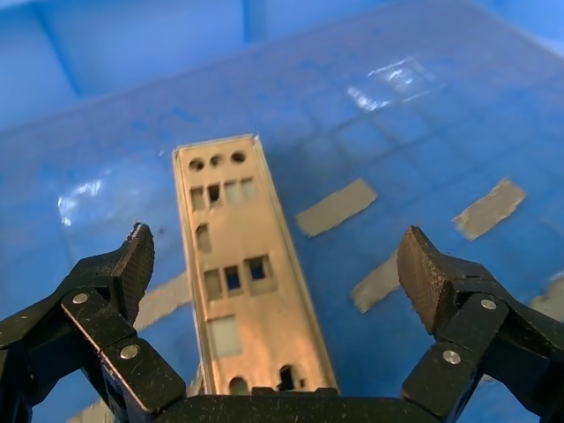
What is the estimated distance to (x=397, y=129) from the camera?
328 millimetres

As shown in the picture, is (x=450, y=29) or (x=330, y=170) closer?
(x=330, y=170)

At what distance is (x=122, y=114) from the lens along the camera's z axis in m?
0.33

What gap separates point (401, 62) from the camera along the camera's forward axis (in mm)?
378

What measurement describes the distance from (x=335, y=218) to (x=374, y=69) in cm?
17.5

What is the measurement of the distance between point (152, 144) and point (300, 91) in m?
0.14

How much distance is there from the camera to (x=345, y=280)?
0.25 metres

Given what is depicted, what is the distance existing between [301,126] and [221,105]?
7.5cm

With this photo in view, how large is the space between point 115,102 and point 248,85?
12.3cm

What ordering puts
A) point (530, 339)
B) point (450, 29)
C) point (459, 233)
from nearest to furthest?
point (530, 339) → point (459, 233) → point (450, 29)

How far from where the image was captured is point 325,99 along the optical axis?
347mm

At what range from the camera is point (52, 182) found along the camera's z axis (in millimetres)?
289

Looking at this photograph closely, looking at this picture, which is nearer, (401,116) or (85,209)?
(85,209)

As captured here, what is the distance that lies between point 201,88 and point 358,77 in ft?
0.48

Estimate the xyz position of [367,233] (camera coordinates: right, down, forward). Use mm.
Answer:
(59, 15, 271)

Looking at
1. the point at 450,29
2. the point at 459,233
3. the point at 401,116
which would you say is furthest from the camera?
the point at 450,29

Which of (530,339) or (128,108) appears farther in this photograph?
(128,108)

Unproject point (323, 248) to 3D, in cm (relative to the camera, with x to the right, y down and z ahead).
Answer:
(2.8, 2.5, 26.4)

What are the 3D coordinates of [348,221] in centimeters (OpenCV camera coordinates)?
(4.7, 0.7, 27.6)

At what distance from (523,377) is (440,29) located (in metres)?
0.40

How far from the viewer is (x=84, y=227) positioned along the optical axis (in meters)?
0.27

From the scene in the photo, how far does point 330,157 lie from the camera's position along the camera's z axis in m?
0.31

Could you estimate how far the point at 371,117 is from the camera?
1.099 ft
